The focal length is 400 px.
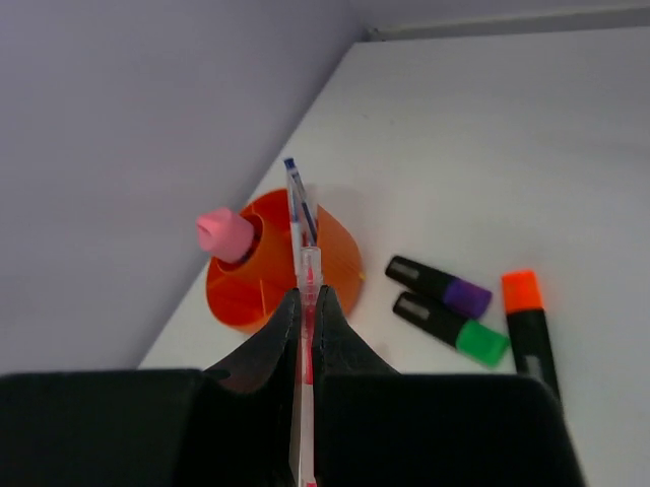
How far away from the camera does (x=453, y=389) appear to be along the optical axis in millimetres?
33

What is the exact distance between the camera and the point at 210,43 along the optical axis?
53.0 cm

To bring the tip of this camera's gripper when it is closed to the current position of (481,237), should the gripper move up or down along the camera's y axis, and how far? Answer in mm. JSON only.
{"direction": "up", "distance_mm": 27}

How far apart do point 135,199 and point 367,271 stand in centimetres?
33.2

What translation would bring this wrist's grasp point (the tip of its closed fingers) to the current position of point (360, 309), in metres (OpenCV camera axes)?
(0.038, 0.045, 0.253)

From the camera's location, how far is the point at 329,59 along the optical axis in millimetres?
649

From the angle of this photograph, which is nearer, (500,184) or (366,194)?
(500,184)

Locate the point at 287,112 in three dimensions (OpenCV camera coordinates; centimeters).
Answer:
(-6.1, -21.2, 63.4)

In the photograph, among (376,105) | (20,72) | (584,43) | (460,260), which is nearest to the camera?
(460,260)

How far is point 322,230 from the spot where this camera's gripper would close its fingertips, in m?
0.205

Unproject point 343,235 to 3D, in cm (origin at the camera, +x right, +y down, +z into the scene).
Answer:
(1.6, -1.0, 38.8)

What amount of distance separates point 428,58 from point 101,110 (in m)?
0.414

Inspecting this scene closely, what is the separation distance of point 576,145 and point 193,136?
1.503 feet

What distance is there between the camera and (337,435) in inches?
1.20

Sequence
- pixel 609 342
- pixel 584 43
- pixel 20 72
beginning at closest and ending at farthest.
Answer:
pixel 609 342 → pixel 584 43 → pixel 20 72

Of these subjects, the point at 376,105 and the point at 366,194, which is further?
the point at 376,105

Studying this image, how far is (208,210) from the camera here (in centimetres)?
60.4

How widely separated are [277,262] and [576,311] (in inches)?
9.38

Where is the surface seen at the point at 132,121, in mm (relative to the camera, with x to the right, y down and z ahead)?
(-245, -158, 502)

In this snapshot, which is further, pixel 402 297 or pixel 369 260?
pixel 369 260

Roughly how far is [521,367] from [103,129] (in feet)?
1.680

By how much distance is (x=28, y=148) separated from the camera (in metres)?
0.446

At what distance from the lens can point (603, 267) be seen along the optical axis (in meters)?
0.290

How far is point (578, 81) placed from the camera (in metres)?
0.375

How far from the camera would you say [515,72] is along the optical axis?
1.392 ft

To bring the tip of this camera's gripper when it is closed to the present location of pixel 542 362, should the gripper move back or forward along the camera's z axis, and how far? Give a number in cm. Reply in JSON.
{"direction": "forward", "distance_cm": 12.5}

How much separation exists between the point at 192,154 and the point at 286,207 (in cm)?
21.9
